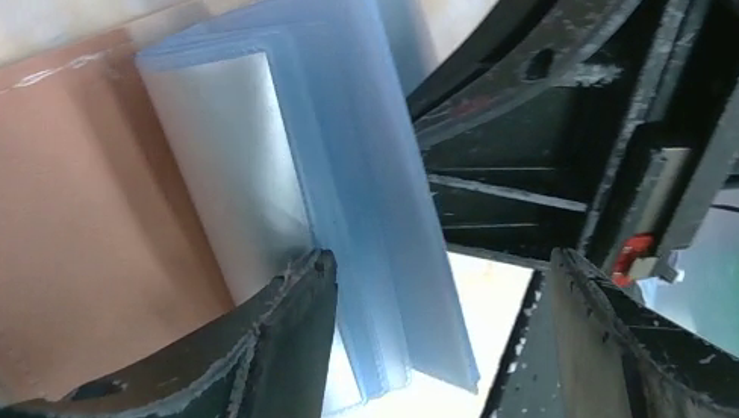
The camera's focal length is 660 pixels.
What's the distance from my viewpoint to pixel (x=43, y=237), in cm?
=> approx. 14.5 cm
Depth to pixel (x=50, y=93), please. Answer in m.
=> approx. 0.147 m
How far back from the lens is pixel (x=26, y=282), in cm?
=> approx. 14.2 cm
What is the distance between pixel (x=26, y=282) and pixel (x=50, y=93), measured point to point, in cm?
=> approx. 4.0 cm
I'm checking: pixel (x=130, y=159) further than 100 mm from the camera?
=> yes
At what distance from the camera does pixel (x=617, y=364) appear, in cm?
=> approx. 8.8 cm
